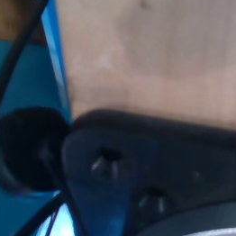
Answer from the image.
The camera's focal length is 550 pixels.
Query: Measure how much further back point x=135, y=232 is relative to point x=121, y=137. Tell me briefly.
Result: About 26 mm further away.
Query: Along the viewing direction, how far away is point x=109, y=26? Tell me briefly.
Result: Looks like 109 mm.
Query: How far is point x=55, y=171 to point x=159, y=127? Tell me briefly.
Result: It comes to 33 mm.
Query: I need the actual distance from point x=135, y=232 to point x=109, y=26, not the on-screen one. Tell me briefly.
Result: They're about 64 mm apart.
Query: What distance separates point x=121, y=137 from point x=112, y=220? Tell me briefly.
Result: ~34 mm
Query: what depth is point x=57, y=186 at
Tell me briefly.
Result: Maybe 141 mm.
